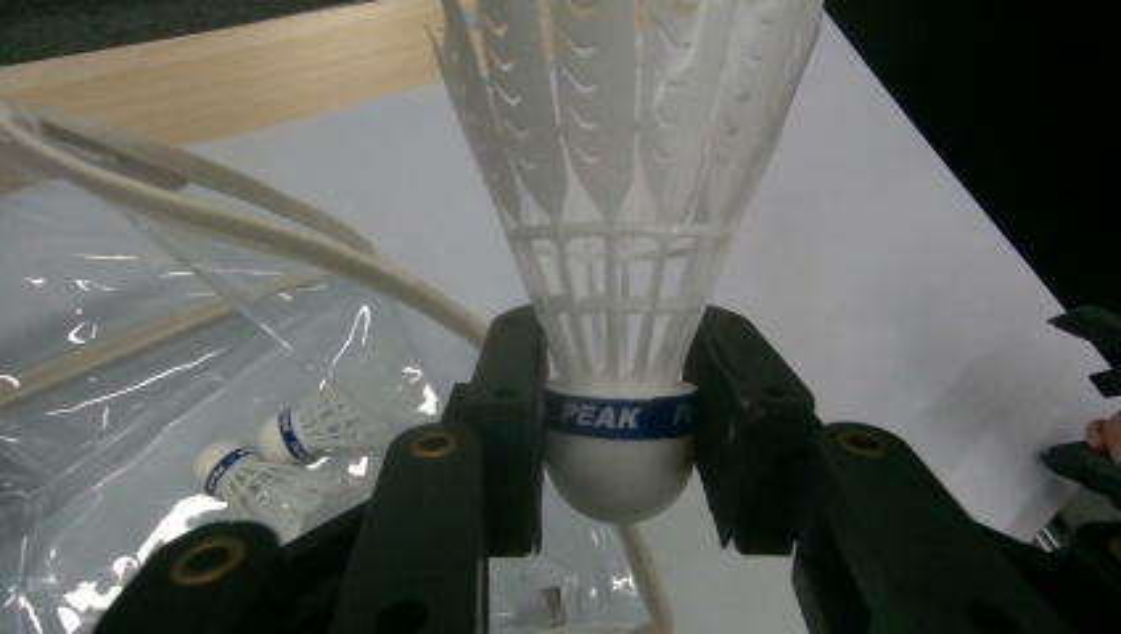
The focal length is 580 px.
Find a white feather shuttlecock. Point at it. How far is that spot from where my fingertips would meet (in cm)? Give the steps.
Where the fingertips would meet: at (609, 354), depth ~ 11.4 cm
White feather shuttlecock: at (329, 426), depth ~ 28.5 cm
Forward = object depth - fingertip depth = 28.5 - 11.4 = 17.1 cm
Right of the fingertips ~ -12.5 cm
Down from the fingertips ~ 4.7 cm
Total distance = sqrt(forward**2 + right**2 + down**2) = sqrt(17.1**2 + (-12.5)**2 + 4.7**2) = 21.7 cm
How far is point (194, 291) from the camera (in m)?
0.317
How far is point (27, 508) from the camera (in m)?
0.264
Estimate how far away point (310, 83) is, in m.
0.408
